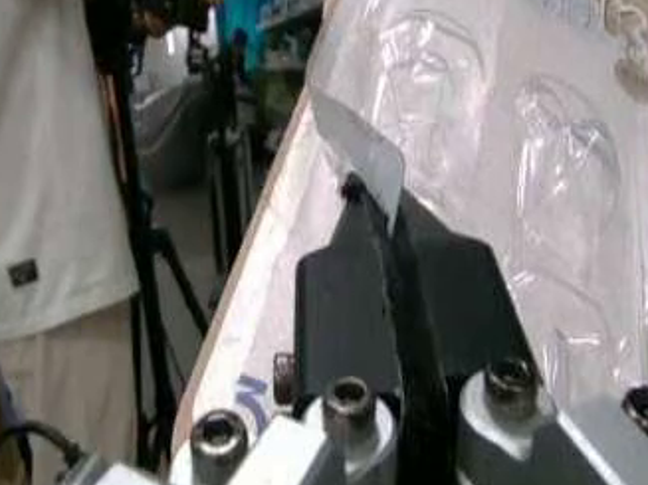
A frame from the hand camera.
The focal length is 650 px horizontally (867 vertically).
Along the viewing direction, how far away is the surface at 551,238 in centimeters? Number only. 16.9
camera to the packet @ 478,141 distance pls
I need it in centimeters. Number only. 17.7
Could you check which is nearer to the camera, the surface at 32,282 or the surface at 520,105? surface at 520,105
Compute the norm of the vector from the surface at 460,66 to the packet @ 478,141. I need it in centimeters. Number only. 2.1
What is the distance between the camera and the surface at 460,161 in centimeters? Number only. 17.3
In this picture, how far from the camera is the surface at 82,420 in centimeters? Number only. 110.4
